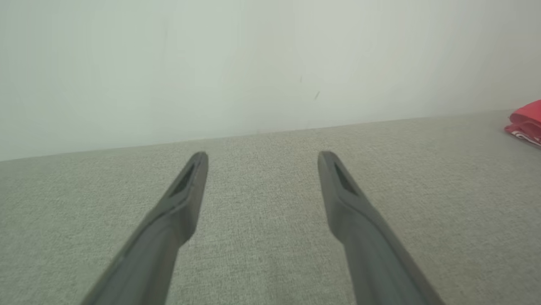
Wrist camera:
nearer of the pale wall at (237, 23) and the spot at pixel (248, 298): spot at pixel (248, 298)
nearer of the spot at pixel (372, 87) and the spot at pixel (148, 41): spot at pixel (148, 41)
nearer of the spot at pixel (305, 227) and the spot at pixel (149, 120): spot at pixel (305, 227)
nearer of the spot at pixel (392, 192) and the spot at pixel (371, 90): spot at pixel (392, 192)
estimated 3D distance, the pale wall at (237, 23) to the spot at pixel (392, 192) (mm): 361
